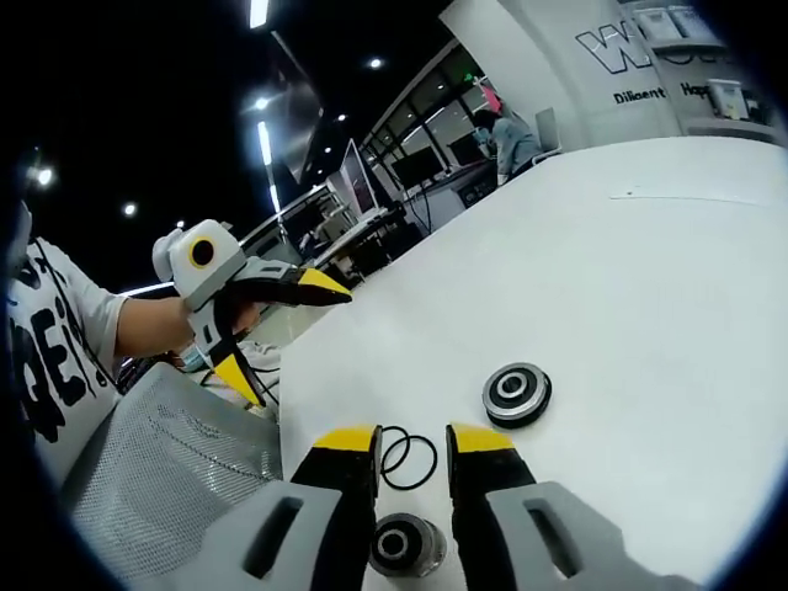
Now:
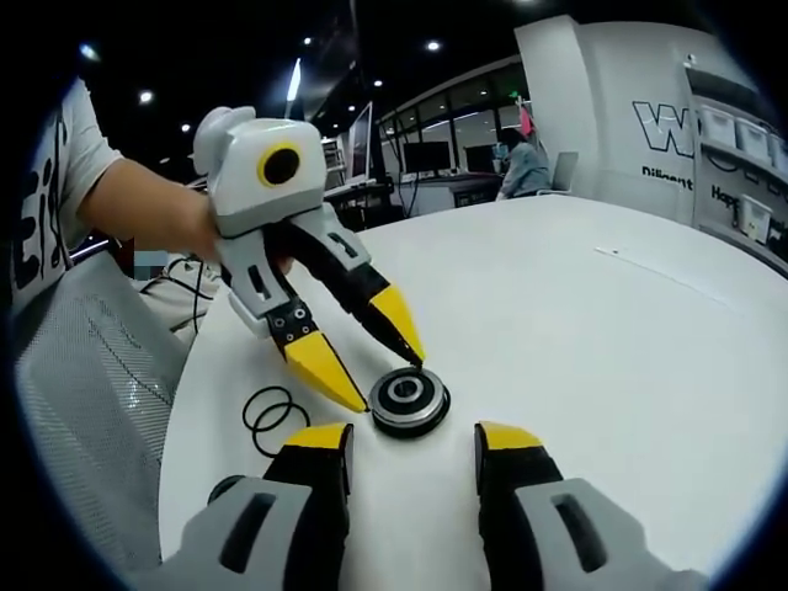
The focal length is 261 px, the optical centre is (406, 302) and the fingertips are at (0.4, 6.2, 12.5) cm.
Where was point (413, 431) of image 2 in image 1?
[525, 419]
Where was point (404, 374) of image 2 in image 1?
[508, 372]
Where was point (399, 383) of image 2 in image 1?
[505, 380]
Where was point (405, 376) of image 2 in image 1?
[509, 373]
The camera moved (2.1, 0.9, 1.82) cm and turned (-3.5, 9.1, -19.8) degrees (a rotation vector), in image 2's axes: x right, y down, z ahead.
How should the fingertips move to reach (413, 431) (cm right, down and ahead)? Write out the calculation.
Match in image 1: (525, 419)
Lens distortion: too large to triangulate
Depth by eye ≈ 12.4 cm
Right of the camera ≈ 0.4 cm
Down from the camera ≈ 6.7 cm
Offset = (right, down, depth) − fingertips = (0.4, 6.7, 12.4) − (0.4, 6.2, 12.5) = (0.0, 0.5, -0.1) cm
Between the fingers? yes
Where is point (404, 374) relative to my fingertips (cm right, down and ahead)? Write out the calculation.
Match in image 1: (508, 372)
Lens distortion: too large to triangulate
Depth by eye ≈ 14.7 cm
Right of the camera = (x − centre x) × depth ÷ focal length = (404 − 406) × 14.7 ÷ 261 = -0.1 cm
Down from the camera = (y − centre y) × depth ÷ focal length = (374 − 302) × 14.7 ÷ 261 = 4.1 cm
Offset = (right, down, depth) − fingertips = (-0.1, 4.1, 14.7) − (0.4, 6.2, 12.5) = (-0.5, -2.1, 2.2) cm
Between the fingers? no
